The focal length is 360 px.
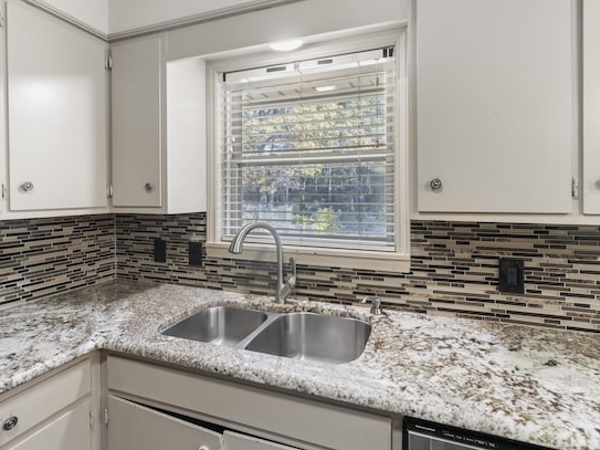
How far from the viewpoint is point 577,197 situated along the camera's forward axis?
1060 mm

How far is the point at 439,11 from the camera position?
1.16 m

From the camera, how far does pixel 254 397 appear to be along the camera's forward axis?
1003 millimetres

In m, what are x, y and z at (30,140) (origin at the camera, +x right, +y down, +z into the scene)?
(-1.00, -0.31, 1.31)

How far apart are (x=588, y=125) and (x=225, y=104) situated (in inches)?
57.3

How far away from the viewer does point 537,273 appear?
135 centimetres

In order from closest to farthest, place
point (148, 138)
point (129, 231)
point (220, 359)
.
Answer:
1. point (220, 359)
2. point (148, 138)
3. point (129, 231)

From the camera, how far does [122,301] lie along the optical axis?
62.9 inches

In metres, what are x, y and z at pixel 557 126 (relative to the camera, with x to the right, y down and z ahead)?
(0.73, -0.28, 1.06)

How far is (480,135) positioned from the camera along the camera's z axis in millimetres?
1130

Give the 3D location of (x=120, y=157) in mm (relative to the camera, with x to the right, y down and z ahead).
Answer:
(-830, -312, 1652)

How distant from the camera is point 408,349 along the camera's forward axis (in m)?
1.12

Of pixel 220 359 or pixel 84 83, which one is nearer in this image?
pixel 220 359

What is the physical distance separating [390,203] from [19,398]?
1.42 meters

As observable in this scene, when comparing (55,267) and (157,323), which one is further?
(55,267)

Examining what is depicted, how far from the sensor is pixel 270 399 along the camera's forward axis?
986mm

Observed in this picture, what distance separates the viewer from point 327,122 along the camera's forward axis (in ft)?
5.42

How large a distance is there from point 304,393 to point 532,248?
38.8 inches

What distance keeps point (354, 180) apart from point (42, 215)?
1.27 meters

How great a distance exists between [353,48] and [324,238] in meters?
0.83

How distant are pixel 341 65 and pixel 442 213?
818 mm

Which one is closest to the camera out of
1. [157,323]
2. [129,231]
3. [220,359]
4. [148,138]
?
[220,359]
